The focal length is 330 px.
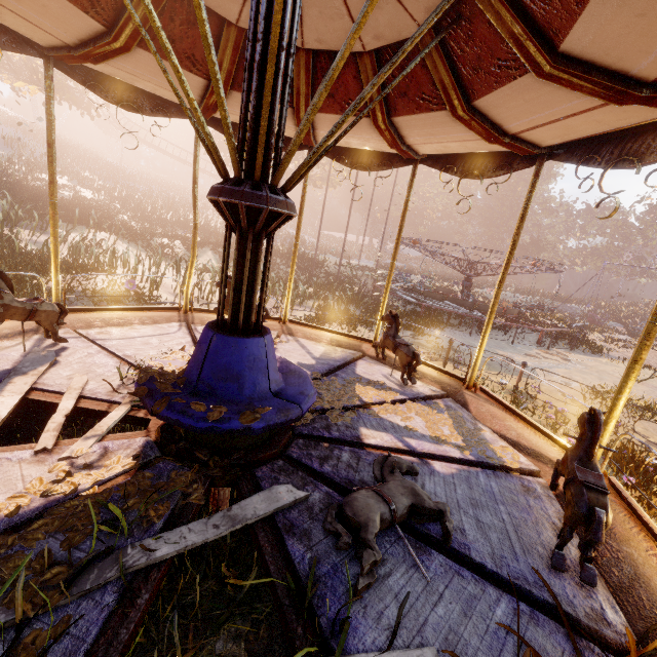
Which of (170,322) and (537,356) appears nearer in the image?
(170,322)

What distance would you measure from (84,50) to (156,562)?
4894 mm

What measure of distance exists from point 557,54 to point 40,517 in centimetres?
470

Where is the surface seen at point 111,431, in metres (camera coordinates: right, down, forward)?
(-3.28, 1.56, 4.97)

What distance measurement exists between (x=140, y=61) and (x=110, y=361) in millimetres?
3522

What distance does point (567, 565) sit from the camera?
7.77 ft

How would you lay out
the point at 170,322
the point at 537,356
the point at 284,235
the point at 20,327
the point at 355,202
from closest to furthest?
the point at 20,327 → the point at 170,322 → the point at 537,356 → the point at 284,235 → the point at 355,202

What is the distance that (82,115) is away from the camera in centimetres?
2277

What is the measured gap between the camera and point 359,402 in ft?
13.9

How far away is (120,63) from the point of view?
3.83 meters

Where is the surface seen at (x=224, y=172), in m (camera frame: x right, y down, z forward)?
(-0.80, -1.19, 2.51)

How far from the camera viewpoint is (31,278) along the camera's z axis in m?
9.31

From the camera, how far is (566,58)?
7.79ft

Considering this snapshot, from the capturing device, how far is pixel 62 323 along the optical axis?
4.20 metres

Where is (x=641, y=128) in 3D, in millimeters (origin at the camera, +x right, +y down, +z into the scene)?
(3225, -2060, 3389)

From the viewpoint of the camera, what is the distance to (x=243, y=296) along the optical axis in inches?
109

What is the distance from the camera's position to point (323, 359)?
552 centimetres

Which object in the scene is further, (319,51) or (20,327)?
(20,327)

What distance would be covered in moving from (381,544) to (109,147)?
317ft

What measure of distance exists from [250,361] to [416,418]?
7.81ft

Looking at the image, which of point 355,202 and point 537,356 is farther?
point 355,202

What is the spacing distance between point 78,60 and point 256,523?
17.6 feet

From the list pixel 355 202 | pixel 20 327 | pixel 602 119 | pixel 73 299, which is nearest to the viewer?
pixel 602 119
